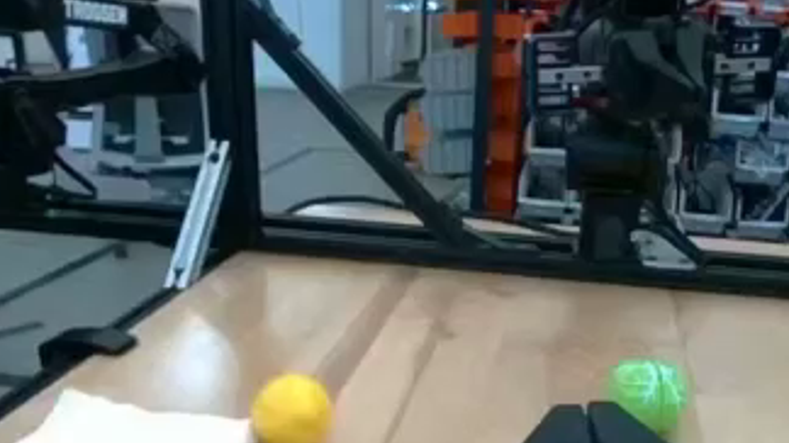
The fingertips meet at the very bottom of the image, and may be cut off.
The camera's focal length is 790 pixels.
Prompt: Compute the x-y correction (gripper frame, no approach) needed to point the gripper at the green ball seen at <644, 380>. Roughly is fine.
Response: right 0.07 m / down 0.14 m

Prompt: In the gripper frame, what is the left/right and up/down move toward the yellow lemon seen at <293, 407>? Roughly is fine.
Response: left 0.12 m / down 0.14 m

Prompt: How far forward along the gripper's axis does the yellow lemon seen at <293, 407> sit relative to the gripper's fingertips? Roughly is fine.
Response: 0.26 m

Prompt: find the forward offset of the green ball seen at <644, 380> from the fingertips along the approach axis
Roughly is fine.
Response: 0.30 m

